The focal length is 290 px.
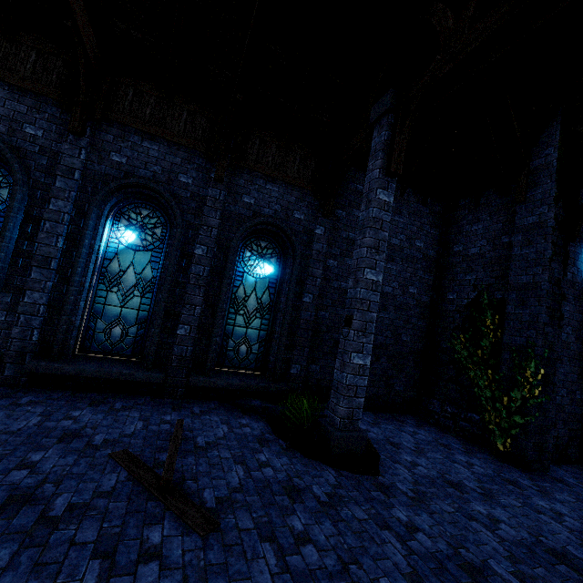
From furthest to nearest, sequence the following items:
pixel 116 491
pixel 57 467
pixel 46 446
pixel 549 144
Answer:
pixel 549 144
pixel 46 446
pixel 57 467
pixel 116 491

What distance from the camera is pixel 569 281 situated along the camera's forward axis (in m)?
7.41

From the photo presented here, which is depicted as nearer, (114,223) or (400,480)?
(400,480)

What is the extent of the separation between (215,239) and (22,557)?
5918mm

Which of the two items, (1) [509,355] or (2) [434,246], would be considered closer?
(1) [509,355]

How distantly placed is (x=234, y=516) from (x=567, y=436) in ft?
28.0

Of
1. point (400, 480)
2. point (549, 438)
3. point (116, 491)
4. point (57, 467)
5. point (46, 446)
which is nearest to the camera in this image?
point (116, 491)

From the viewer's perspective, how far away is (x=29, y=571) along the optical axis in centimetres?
226

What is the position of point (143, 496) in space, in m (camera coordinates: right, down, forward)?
(-1.68, 2.34, 3.32)

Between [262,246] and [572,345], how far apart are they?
8.36 metres

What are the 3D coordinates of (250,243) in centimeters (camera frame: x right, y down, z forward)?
(-111, -130, 795)

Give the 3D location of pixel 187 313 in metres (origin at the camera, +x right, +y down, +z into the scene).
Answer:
(-2.46, 0.53, 6.89)

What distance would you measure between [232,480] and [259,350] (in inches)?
162

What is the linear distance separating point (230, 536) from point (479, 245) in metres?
9.23

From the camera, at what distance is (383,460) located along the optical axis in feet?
17.9

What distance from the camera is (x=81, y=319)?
253 inches

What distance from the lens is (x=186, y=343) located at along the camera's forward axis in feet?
22.5

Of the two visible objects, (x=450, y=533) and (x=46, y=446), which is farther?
(x=46, y=446)

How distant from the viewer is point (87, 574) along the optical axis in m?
2.32

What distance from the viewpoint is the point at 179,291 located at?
690 cm

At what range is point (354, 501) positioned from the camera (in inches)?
156

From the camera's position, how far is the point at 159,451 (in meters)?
4.35

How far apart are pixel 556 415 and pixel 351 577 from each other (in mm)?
7291
